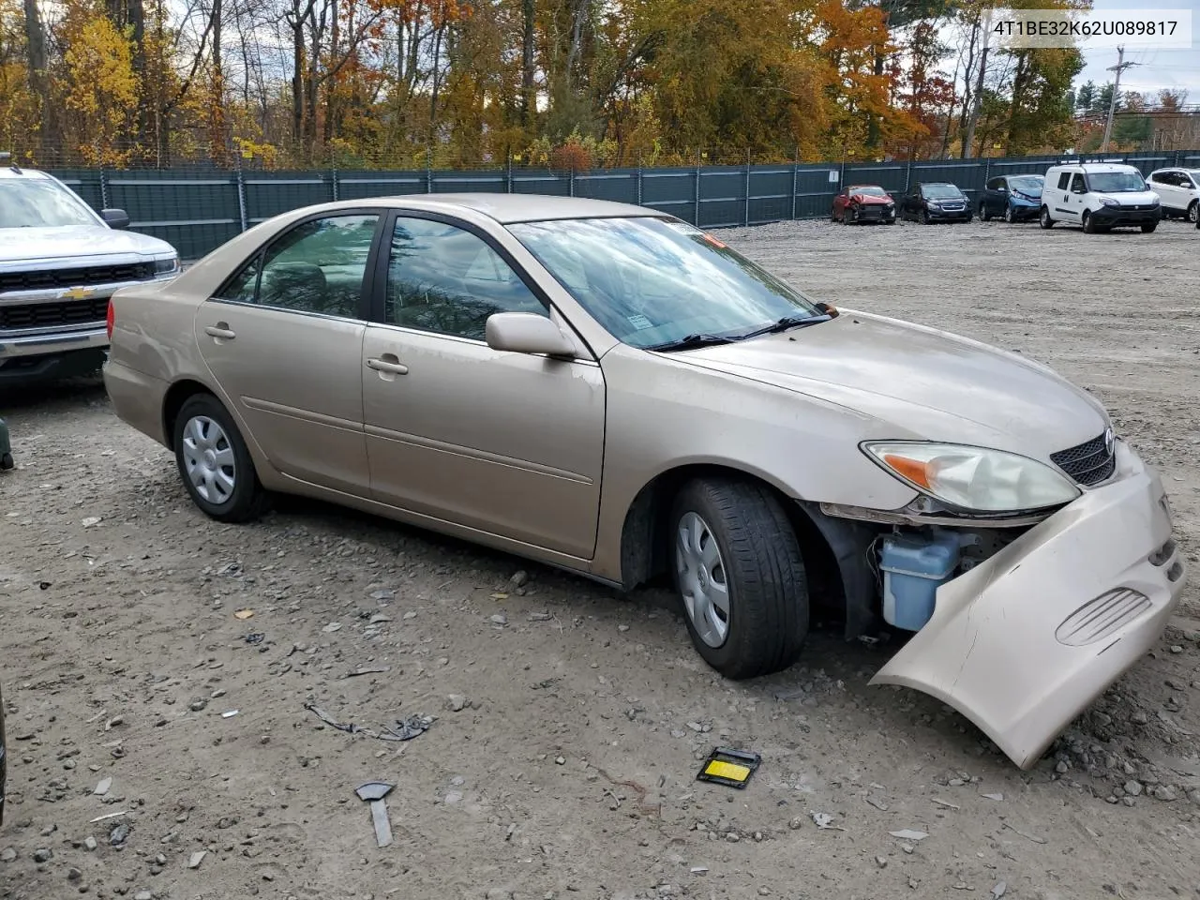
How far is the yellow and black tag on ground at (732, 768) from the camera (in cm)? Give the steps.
Endpoints: (703, 762), (755, 772)
Physical size ≈ 15.4 cm
Size in the image = √((755 - 703)² + (772 - 762)²) = 53 px
Focal length ≈ 1100 px
Depth = focal length × physical size / size in the image = 1100 × 15.4 / 53 = 319.6 cm
